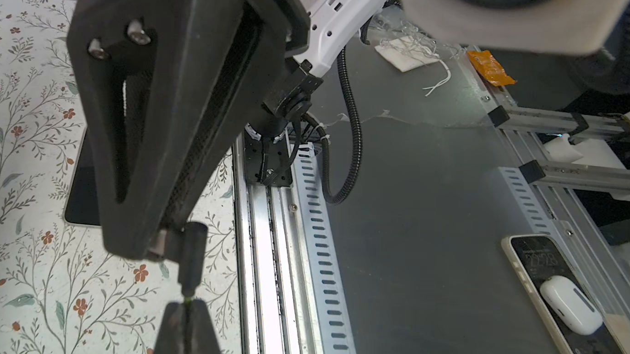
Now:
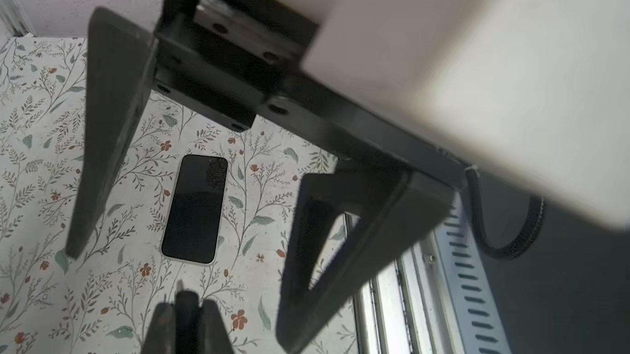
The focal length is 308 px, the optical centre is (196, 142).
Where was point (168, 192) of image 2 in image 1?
[72, 160]
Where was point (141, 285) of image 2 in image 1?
[43, 253]
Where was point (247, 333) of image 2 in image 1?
[147, 283]
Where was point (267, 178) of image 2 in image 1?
hidden
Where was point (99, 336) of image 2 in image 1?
out of view
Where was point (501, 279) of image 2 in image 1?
[342, 221]
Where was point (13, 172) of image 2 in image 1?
out of view
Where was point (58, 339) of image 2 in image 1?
out of view
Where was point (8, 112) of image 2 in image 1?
out of view
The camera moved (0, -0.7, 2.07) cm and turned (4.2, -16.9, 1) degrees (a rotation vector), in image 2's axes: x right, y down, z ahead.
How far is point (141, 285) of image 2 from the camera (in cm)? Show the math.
Same point in image 1: (43, 253)
Lens distortion: small, but non-square pixels can throw off triangulation
Depth: about 37.3 cm
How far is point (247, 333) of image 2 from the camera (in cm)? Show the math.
Same point in image 1: (147, 283)
Lens distortion: small, but non-square pixels can throw off triangulation
Depth: about 32.9 cm
